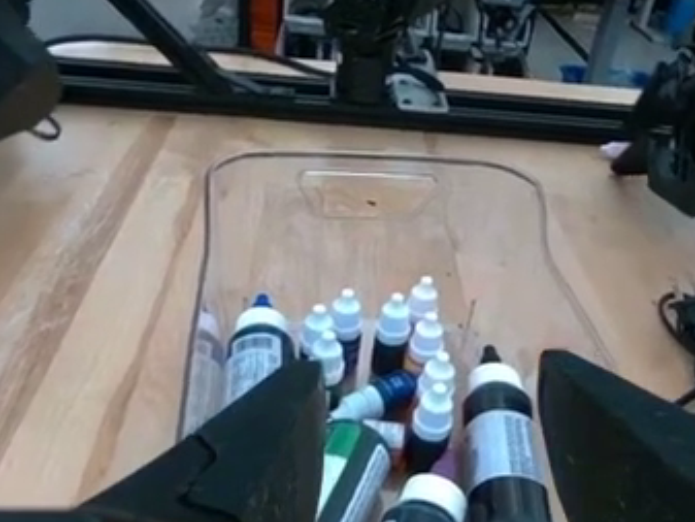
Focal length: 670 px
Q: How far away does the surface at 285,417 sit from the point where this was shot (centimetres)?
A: 7.9 cm
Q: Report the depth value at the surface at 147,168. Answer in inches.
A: 20.8 in
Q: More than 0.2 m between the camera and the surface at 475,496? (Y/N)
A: Y
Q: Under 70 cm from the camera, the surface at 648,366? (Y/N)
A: Y
